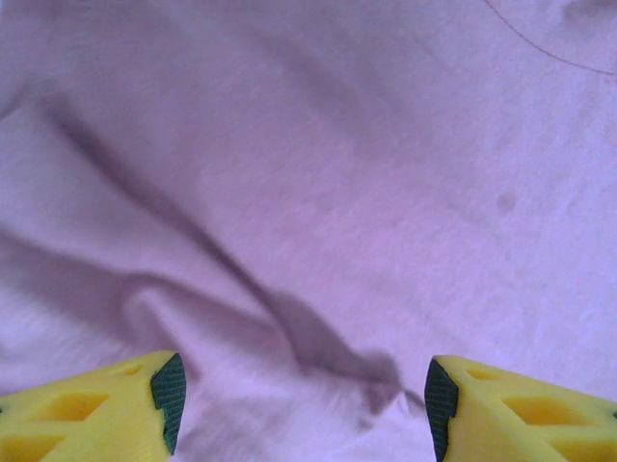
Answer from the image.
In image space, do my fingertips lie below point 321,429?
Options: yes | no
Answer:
no
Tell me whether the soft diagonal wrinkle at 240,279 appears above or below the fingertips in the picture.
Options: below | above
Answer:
above
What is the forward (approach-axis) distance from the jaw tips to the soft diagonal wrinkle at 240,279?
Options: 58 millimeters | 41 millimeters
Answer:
58 millimeters
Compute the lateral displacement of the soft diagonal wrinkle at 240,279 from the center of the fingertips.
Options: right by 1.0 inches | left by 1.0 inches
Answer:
left by 1.0 inches
